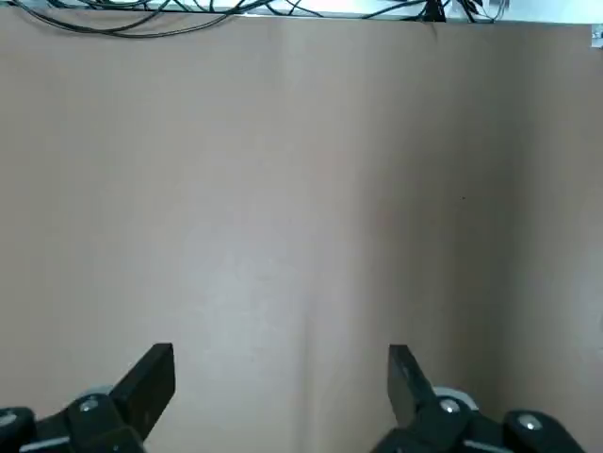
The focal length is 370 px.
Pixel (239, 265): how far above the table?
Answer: About 0 mm.
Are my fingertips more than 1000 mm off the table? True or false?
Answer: False.
